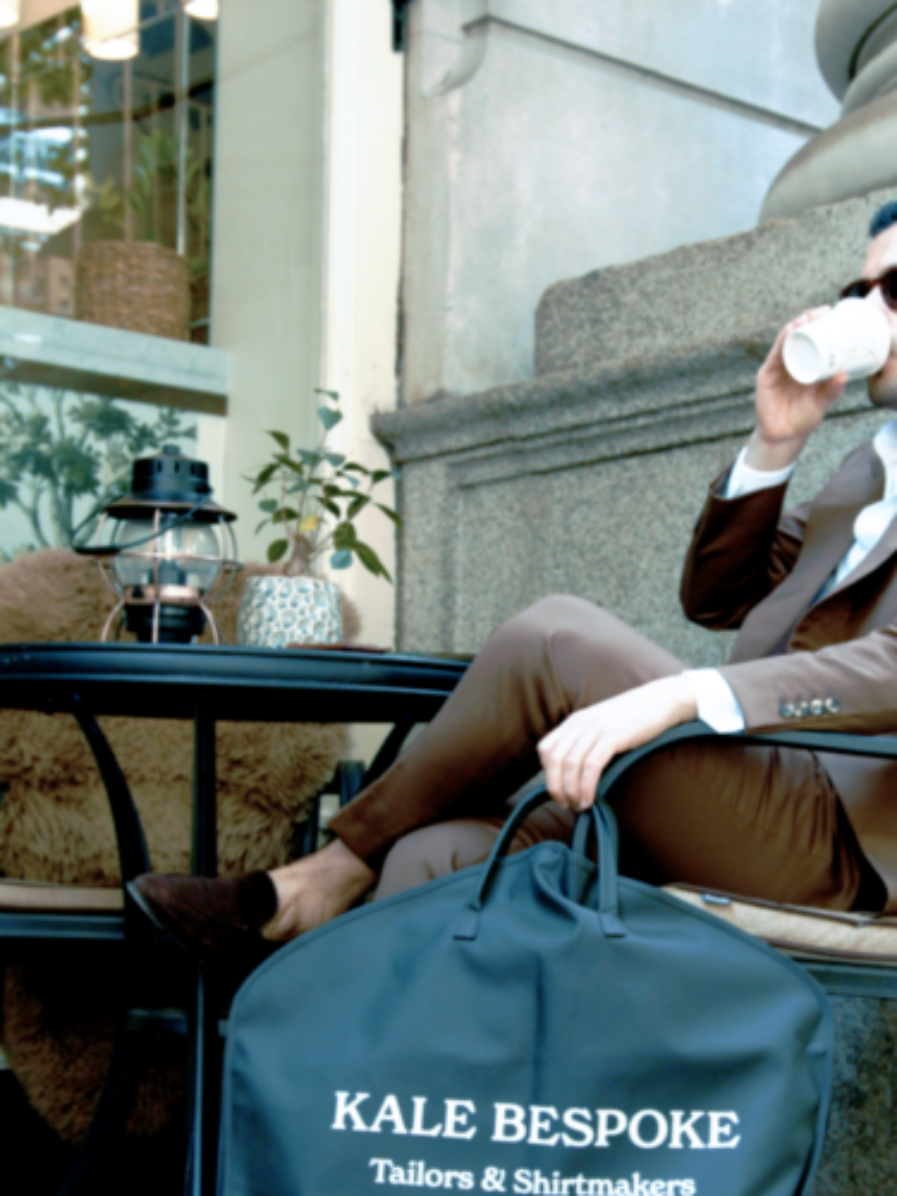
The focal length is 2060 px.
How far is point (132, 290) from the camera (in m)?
4.199
